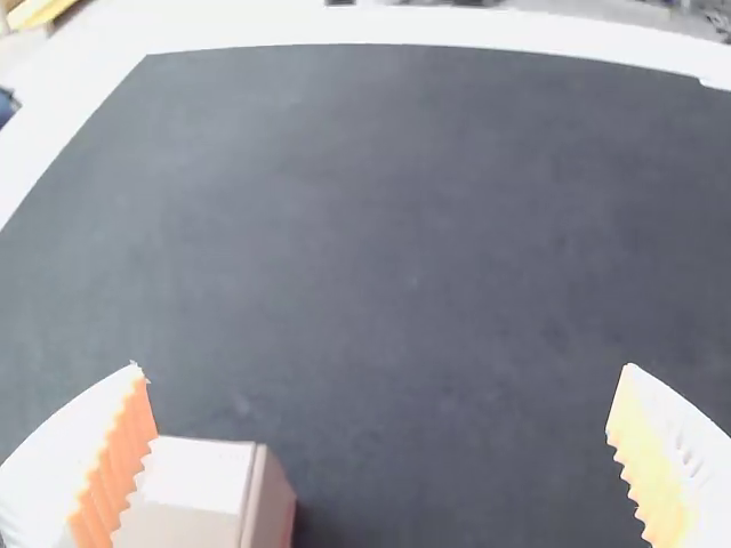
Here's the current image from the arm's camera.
Q: Work out whether the box at (200, 493) or the spot at pixel (305, 436) is the more distant one.
A: The spot at pixel (305, 436).
Q: Report the depth value at the spot at pixel (166, 420).
A: 50.5cm.
Q: What is the direct line distance between the spot at pixel (305, 436) and the spot at pixel (113, 91)?
A: 75.5cm.
Q: Depth to the spot at pixel (530, 522), please.
A: 41.3cm.
